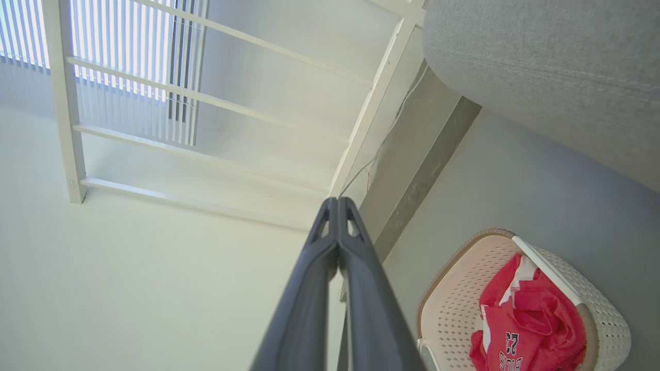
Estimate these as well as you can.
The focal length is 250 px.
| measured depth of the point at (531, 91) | 205 millimetres |
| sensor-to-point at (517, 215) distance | 484 millimetres |
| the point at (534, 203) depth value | 459 millimetres |
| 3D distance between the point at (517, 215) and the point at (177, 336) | 1033 millimetres |
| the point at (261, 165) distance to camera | 1067 millimetres |
